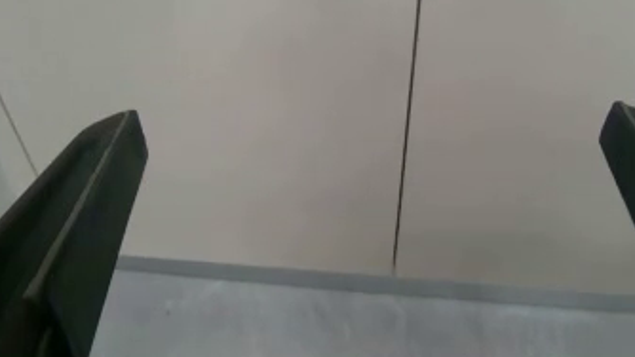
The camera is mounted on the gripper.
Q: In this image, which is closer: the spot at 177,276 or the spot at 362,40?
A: spot at 362,40
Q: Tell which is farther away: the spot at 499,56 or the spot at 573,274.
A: spot at 573,274
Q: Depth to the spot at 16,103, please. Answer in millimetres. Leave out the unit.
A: 588
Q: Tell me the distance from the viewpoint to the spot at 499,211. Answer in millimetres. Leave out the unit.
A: 642
